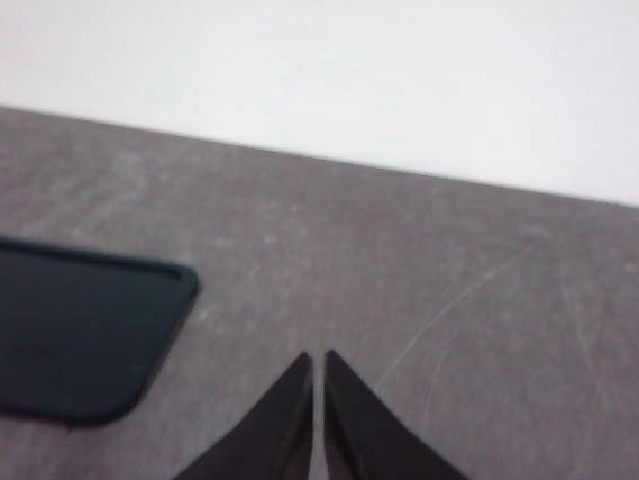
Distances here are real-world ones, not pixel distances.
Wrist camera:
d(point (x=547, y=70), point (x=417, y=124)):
17.5 centimeters
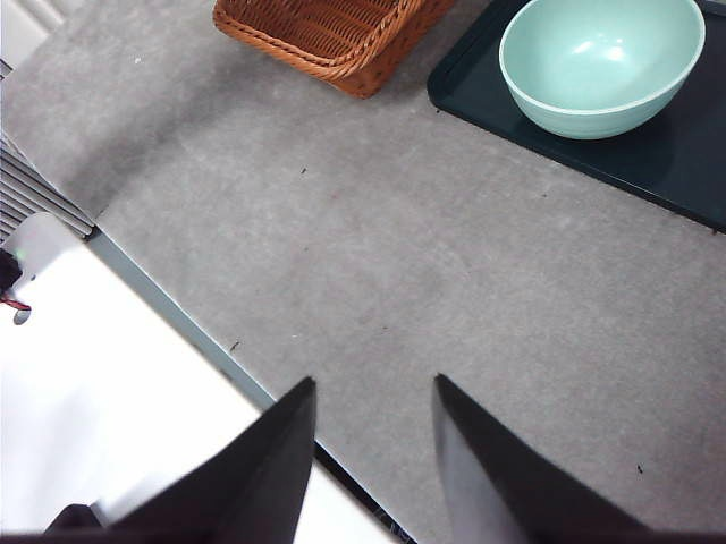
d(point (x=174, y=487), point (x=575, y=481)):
6.0 centimeters
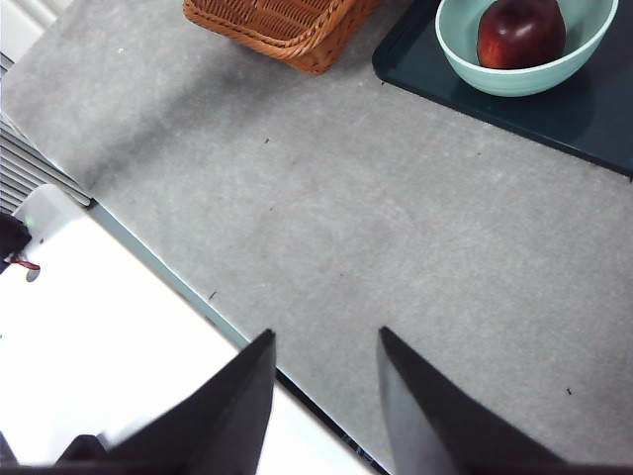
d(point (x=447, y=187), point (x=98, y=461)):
31.7 centimeters
